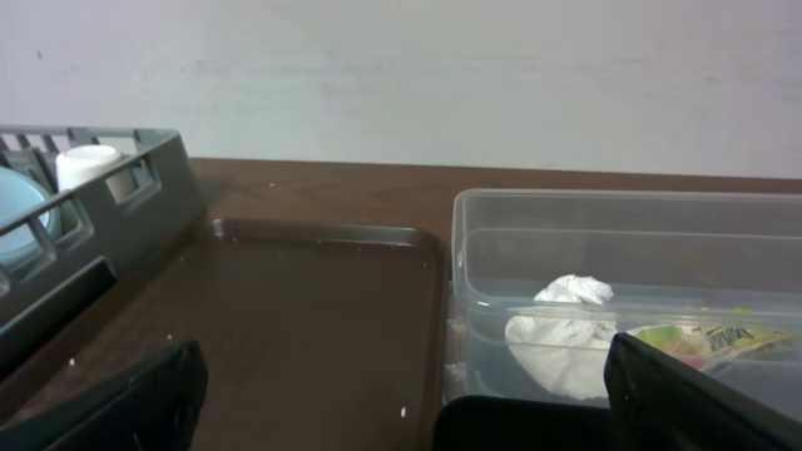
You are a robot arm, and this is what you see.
From the tips of the fingers, how far is it to the brown tray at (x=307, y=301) in cm? Reply in plain English.
Answer: 27.8 cm, roughly.
what's the forward distance to the light blue bowl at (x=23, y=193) from the fingertips along the approach axis
Use cm. Reply in plain English.
Answer: Around 24.6 cm to go.
How far sideways must you move the gripper to be aligned with the light blue bowl in cm? Reply in plain English.
Answer: Around 31.8 cm left.
